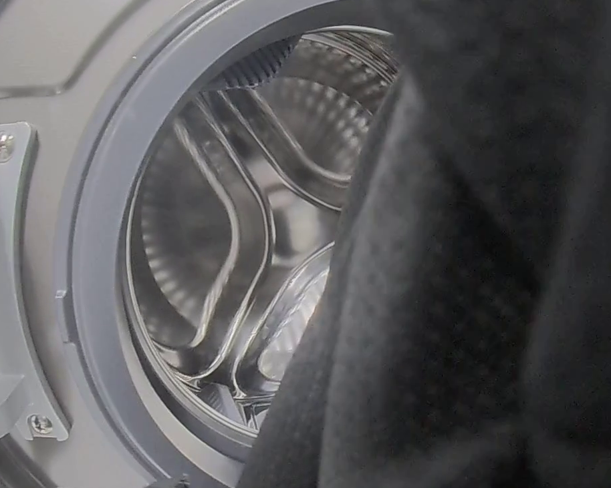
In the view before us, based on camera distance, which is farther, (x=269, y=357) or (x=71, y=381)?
(x=269, y=357)

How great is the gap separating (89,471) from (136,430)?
40 mm

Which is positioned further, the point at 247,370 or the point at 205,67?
the point at 247,370

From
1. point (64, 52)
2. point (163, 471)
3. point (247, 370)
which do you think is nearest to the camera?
point (64, 52)

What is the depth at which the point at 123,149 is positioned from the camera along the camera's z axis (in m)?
0.118

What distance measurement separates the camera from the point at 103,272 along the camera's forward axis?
0.401 feet

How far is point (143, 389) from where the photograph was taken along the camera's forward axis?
0.140 meters

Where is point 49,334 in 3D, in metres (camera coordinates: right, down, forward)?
(-0.104, 0.033, 0.120)

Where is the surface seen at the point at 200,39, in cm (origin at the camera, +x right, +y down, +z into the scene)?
(-3.8, -7.5, 11.8)

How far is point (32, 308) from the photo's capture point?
117 millimetres

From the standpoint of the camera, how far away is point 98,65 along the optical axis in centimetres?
11.4

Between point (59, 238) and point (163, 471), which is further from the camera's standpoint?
point (163, 471)

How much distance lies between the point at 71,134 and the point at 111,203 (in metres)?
0.030

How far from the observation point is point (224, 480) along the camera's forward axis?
15.9 cm

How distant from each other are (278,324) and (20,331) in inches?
14.33

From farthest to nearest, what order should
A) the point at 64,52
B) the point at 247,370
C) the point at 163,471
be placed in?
the point at 247,370 → the point at 163,471 → the point at 64,52

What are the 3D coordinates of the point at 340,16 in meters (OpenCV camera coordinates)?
(0.014, -0.100, 0.141)

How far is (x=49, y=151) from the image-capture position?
113 millimetres

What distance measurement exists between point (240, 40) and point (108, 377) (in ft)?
0.465

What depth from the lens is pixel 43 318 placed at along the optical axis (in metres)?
0.119

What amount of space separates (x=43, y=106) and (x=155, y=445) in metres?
0.149

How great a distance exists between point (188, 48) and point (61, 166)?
0.203 ft

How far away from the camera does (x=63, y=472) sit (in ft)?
0.423
